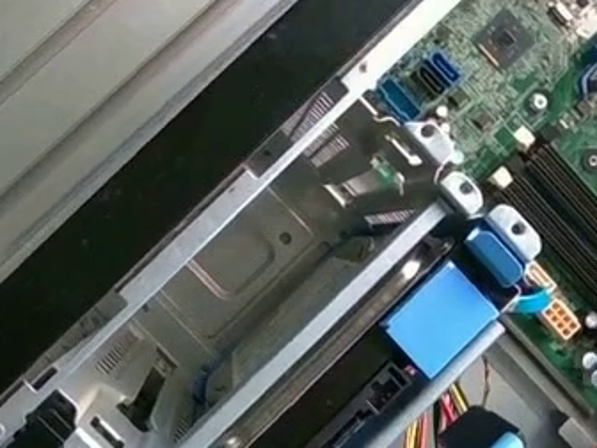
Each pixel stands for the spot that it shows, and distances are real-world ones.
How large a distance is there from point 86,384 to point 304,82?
10.8 centimetres

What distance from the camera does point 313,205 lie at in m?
0.35

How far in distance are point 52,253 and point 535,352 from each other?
0.26 meters

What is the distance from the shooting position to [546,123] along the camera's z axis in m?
0.35

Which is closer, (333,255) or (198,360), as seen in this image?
(333,255)

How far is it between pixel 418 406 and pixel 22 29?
263 mm

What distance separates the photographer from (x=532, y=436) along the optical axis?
0.35 m

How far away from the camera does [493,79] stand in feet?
1.13

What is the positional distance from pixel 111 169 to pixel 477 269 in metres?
0.20

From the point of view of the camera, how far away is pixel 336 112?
181 millimetres

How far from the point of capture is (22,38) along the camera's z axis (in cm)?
34.0

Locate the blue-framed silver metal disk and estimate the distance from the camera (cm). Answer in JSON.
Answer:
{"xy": [370, 368], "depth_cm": 19.5}

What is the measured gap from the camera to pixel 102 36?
343 mm

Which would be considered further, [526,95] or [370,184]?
[526,95]

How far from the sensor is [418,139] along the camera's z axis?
0.629 feet

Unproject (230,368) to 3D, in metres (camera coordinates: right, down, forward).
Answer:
(-0.028, 0.058, 0.281)

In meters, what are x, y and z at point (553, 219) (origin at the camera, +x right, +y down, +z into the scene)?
(0.122, -0.002, 0.339)

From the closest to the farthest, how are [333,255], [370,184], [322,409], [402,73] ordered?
[322,409], [370,184], [333,255], [402,73]
